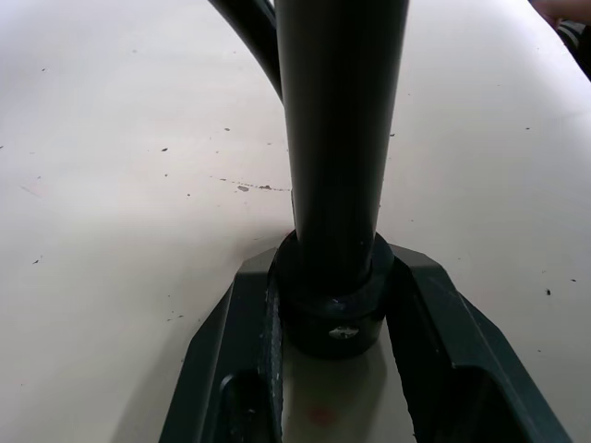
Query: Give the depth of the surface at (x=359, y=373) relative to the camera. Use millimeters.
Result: 90 mm
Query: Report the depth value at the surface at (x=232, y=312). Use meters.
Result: 0.066 m
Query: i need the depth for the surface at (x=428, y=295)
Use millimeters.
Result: 67 mm
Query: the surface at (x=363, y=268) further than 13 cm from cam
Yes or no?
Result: No
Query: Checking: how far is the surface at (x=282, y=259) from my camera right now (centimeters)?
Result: 8.1 cm
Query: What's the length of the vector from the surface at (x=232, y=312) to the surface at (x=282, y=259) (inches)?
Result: 0.8 in
